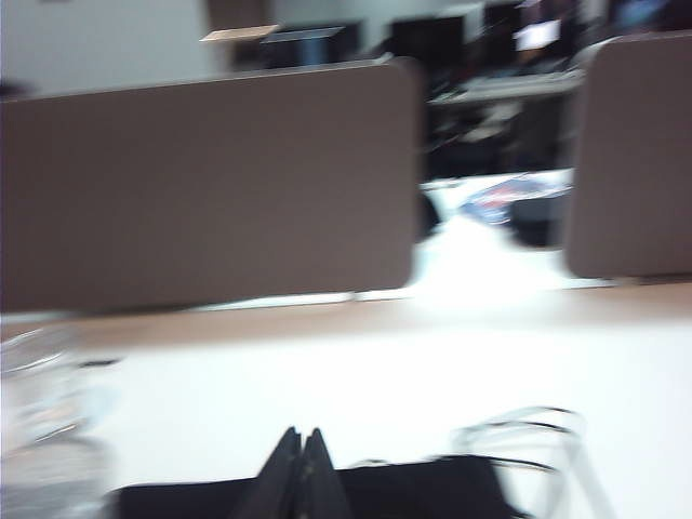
The distance between the camera and the mat at column 411, row 488 comes out to 43.7 centimetres.
Seen from the camera, point column 303, row 364 lies at a depth of 63.5 centimetres.
In this photo, of point column 180, row 287 and point column 31, row 480, the one closer to the camera is point column 31, row 480.
The estimated depth of point column 440, row 30 from the camera is 356.9 centimetres.
Along the camera's viewing axis, point column 657, row 127 is 63.6 centimetres out.
